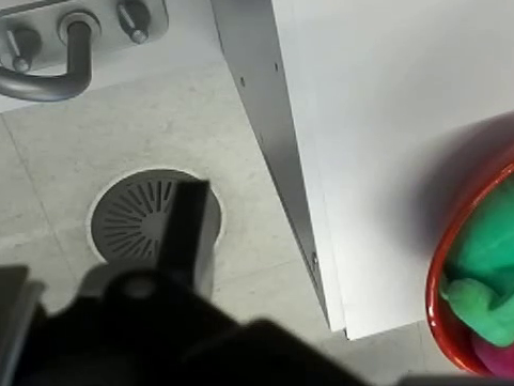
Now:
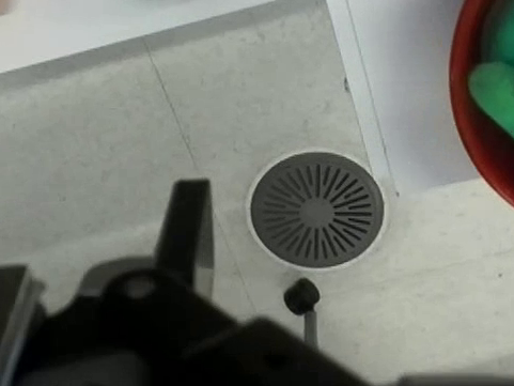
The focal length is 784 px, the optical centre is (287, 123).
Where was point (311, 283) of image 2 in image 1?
hidden
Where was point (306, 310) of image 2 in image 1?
hidden
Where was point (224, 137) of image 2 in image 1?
[65, 158]
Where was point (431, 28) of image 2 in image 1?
[390, 215]
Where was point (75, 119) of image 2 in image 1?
out of view
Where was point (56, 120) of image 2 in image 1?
out of view
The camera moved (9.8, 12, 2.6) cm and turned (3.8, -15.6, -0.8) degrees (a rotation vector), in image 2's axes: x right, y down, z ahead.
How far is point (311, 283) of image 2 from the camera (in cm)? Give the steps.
Match in image 1: hidden, so can't triangulate
Depth: about 140.4 cm
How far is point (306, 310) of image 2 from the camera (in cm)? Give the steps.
Match in image 1: hidden, so can't triangulate
Depth: about 138.4 cm
